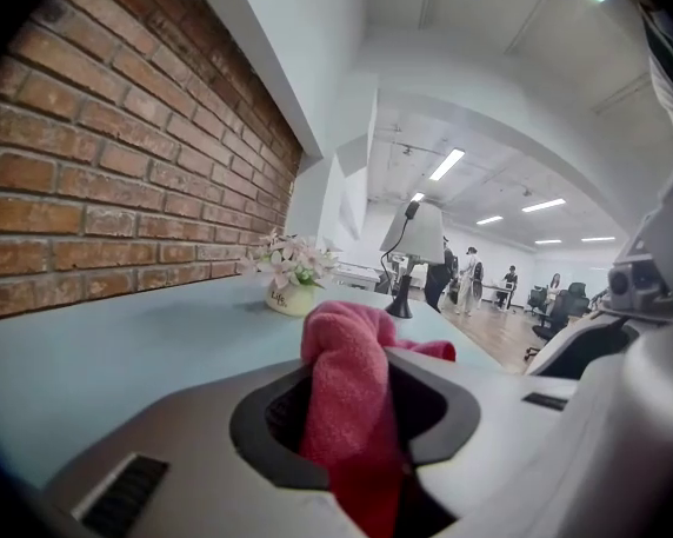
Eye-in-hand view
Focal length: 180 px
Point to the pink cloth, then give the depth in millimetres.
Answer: (350, 393), 68 mm
